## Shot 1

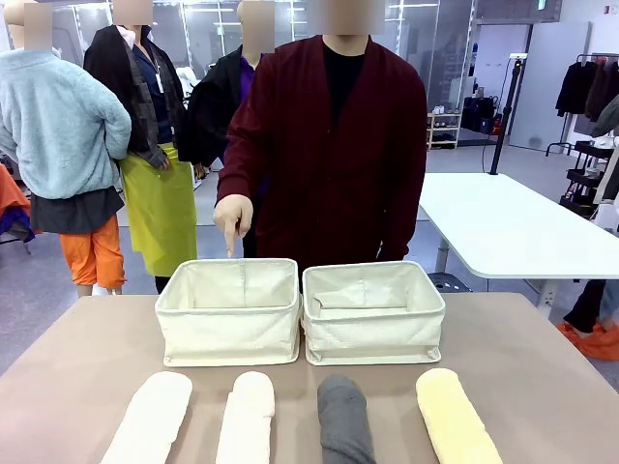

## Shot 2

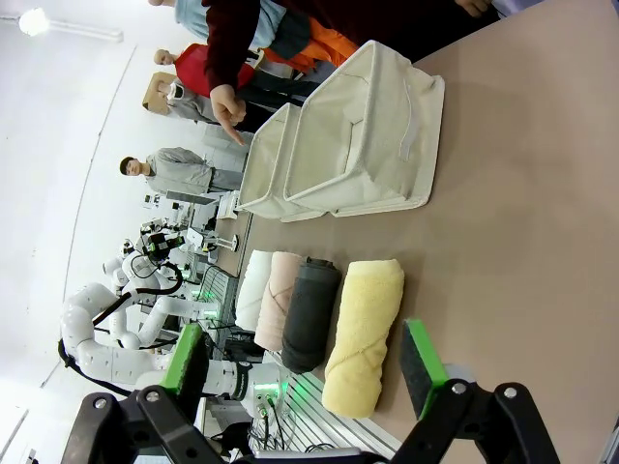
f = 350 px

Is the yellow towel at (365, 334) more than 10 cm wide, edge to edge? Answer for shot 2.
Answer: no
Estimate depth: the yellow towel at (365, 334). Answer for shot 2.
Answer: 43.8 cm
